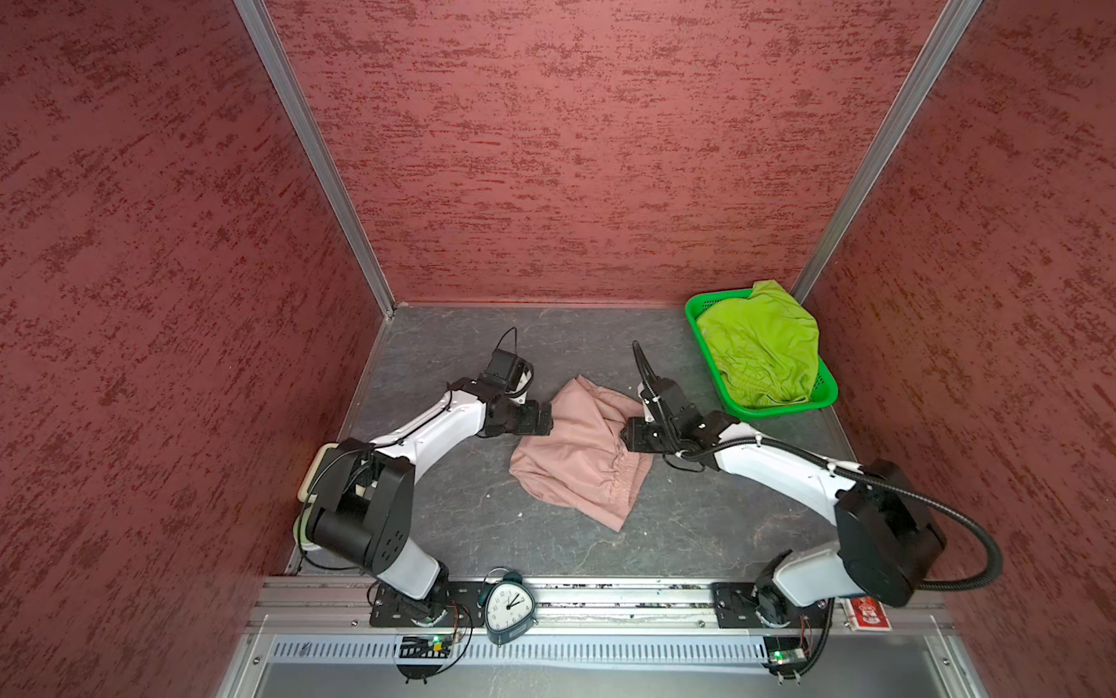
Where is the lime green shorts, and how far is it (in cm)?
(763, 346), 108.9 cm
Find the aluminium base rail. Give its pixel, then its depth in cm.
(317, 605), 76.8 cm
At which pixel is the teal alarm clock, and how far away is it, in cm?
(508, 605), 71.7 cm
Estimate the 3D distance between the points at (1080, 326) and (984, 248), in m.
0.189
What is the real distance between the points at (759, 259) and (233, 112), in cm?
117.0
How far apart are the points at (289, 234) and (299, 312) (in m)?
0.156
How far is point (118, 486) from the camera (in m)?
0.524
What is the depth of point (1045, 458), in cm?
60.0
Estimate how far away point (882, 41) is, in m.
0.761
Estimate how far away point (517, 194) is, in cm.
98.5
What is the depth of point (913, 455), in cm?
82.9
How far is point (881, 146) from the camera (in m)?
0.881
